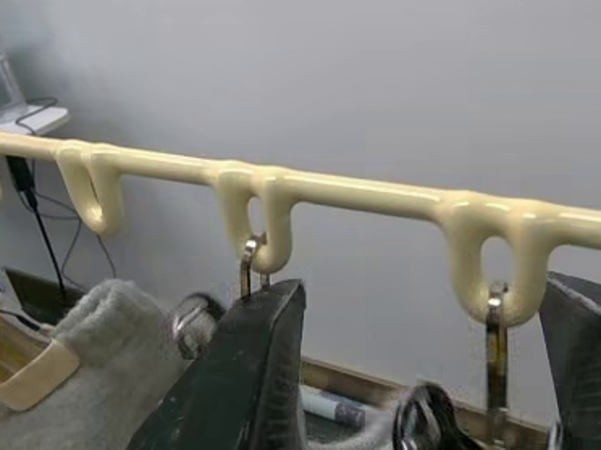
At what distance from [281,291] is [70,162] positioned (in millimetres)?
78

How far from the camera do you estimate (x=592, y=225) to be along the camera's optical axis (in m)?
0.091

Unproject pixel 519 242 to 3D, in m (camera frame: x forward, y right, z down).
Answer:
(0.097, 0.035, 0.003)

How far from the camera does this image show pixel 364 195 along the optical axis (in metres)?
0.121

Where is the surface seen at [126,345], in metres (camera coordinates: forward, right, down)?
(0.154, -0.041, 0.029)

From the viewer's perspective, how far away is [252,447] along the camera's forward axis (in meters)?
0.066

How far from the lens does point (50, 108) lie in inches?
41.49

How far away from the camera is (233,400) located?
71 mm

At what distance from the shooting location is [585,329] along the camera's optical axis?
83mm

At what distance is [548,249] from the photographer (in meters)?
0.096

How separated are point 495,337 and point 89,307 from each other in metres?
0.090

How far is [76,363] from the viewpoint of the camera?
0.474 feet

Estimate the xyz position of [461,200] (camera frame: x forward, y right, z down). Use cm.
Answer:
(10.2, 2.7, -0.4)

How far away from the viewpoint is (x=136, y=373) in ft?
0.498

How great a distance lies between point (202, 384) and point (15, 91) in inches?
43.55

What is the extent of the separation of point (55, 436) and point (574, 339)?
4.62 inches
